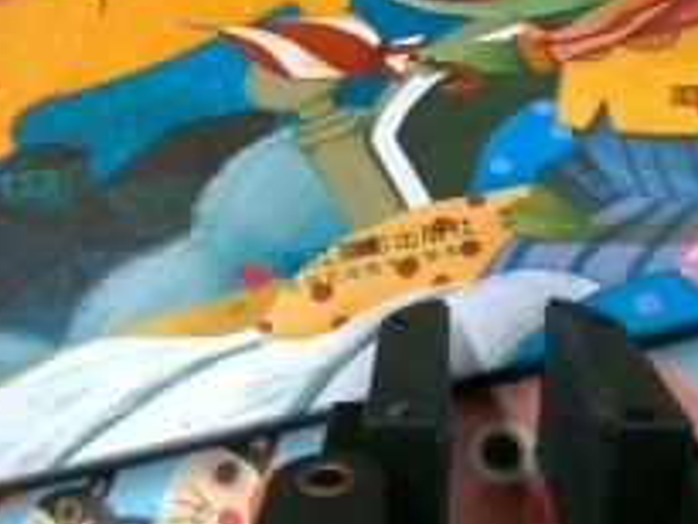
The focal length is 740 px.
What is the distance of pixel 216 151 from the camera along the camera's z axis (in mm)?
124

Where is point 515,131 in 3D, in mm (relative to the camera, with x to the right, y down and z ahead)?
(27, -21, 117)

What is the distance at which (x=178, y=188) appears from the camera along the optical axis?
11.9 cm

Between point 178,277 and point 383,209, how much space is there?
31 mm

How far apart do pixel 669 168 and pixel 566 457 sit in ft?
0.17

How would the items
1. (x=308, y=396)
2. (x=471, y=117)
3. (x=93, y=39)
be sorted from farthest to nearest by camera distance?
1. (x=93, y=39)
2. (x=471, y=117)
3. (x=308, y=396)

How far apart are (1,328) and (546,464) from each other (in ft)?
0.25

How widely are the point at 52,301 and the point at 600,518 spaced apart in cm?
8.0

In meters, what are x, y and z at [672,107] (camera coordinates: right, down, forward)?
(0.052, -0.025, 0.115)

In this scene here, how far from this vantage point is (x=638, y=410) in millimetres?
64

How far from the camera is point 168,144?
0.414 ft

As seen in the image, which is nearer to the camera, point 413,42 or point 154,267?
point 154,267

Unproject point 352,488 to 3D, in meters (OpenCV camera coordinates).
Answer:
(0.000, 0.019, 0.061)

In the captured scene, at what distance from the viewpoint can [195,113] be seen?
5.14 inches

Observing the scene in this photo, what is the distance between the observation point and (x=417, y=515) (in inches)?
2.64

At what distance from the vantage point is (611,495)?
0.06 meters

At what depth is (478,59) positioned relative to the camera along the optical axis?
5.14 inches

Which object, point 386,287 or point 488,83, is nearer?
point 386,287

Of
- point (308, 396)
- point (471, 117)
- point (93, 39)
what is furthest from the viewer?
point (93, 39)

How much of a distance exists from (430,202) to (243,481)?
4.8 centimetres

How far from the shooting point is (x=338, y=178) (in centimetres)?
11.6

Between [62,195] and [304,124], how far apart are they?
40mm

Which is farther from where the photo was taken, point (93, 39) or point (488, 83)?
point (93, 39)
